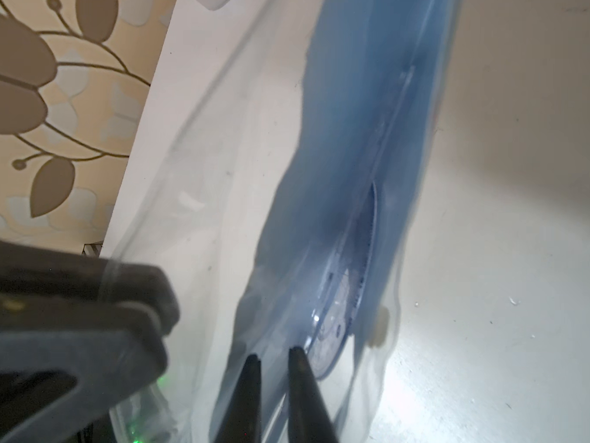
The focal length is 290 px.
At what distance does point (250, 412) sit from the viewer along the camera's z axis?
0.072 metres

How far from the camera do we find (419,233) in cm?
21.1

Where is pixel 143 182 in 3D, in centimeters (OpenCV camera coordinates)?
(-24.2, -5.9, 44.3)

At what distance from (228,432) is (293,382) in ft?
0.071

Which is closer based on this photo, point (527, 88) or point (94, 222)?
point (527, 88)

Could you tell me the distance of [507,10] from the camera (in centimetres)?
18.7

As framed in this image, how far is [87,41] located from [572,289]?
611 mm

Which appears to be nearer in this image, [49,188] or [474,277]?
[474,277]

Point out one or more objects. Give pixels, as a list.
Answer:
- pouch (341,128)

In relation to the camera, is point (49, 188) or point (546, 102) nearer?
point (546, 102)

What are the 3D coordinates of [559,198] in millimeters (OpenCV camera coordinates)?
(142, -12, 172)

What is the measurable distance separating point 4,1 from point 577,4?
588mm

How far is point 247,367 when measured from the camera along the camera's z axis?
87 millimetres

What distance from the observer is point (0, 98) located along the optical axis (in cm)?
37.9

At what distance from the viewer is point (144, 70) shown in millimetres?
496

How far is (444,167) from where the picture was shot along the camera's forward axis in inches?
8.00

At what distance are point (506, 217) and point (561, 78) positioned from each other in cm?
7.6

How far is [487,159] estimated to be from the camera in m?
0.191
